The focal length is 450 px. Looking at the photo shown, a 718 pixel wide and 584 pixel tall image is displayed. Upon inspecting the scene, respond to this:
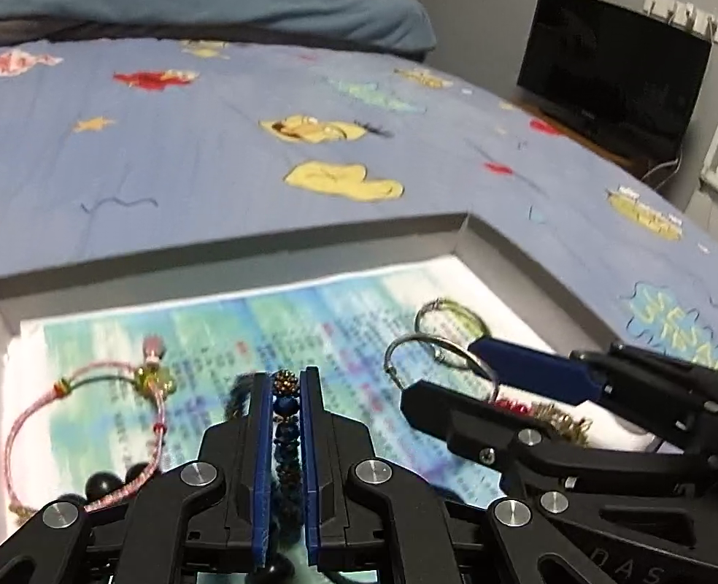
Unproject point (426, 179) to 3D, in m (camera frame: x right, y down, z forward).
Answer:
(0.067, -0.108, 0.426)

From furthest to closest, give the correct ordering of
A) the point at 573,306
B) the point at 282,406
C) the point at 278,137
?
the point at 278,137 → the point at 573,306 → the point at 282,406

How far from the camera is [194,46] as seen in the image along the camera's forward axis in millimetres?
781

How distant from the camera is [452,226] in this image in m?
0.29

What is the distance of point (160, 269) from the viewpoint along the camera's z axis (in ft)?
0.65

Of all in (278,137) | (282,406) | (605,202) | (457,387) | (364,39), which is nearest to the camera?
(282,406)

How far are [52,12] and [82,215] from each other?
80.2 cm

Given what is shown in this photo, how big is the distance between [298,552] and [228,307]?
12.9 cm

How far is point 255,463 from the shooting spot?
0.270ft

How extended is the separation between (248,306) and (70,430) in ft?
0.36

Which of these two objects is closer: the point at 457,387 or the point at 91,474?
the point at 91,474

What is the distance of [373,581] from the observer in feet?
0.43

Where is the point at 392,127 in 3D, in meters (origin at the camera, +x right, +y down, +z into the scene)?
(0.047, -0.208, 0.546)

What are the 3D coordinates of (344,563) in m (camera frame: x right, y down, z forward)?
(-0.001, 0.048, 0.069)

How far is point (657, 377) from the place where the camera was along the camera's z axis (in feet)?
0.47

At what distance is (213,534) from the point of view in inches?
2.62

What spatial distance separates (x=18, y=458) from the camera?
0.13 metres

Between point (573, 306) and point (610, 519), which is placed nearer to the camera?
point (610, 519)

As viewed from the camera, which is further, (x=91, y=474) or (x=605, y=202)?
(x=605, y=202)

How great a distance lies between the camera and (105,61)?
1.958ft

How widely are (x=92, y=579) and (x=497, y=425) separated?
0.369 ft

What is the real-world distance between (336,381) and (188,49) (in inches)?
32.01

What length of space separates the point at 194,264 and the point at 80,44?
32.72 inches
